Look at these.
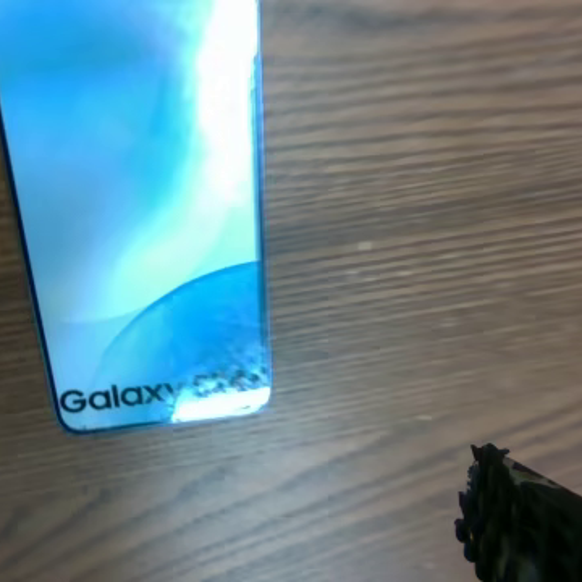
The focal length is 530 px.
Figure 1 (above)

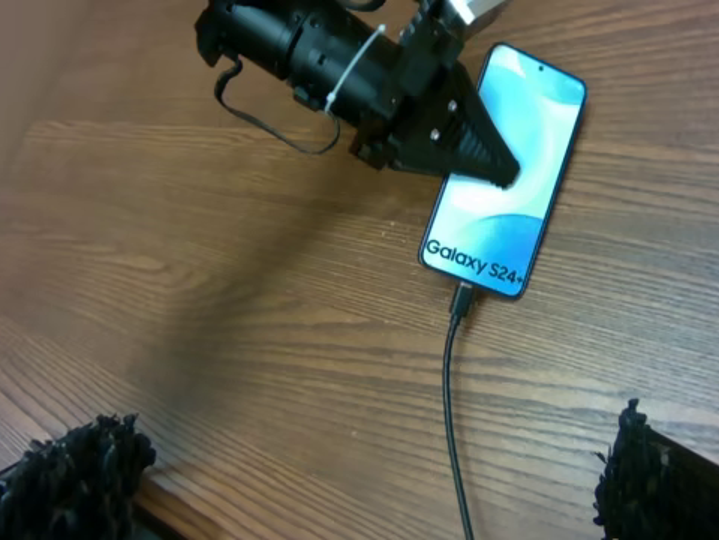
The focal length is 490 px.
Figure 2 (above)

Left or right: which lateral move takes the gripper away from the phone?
Left
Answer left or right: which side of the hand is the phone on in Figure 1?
Left
